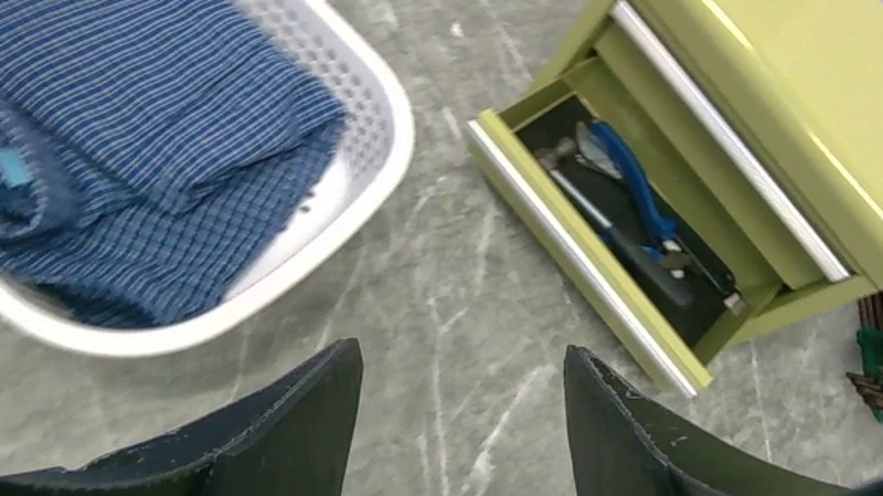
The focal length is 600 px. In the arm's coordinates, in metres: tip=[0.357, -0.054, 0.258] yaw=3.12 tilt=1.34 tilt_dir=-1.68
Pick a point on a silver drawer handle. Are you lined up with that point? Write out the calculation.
Silver drawer handle: pixel (626, 16)
Spot straight below the gripper: (327, 475)
Gap right in the image ~ 0.143 m
Gap up in the image ~ 0.291 m
Image right, in the arm's axes = (cos(yaw), sin(yaw)) = (cos(3.12), sin(3.12)) = (-1.000, 0.022)
Image up, in the arm's axes = (-sin(yaw), cos(yaw)) = (-0.022, -1.000)
Move = gap right * image right + gap up * image up = 0.143 * (-1.000, 0.022) + 0.291 * (-0.022, -1.000) = (-0.149, -0.288) m
Target = tip + move = (0.357, -0.054) + (-0.149, -0.288) = (0.208, -0.342) m
Length of the move = sqrt((-0.149)**2 + (-0.288)**2) = 0.324 m
Lined up (within 0.02 m)? 0.324 >= 0.02, so no
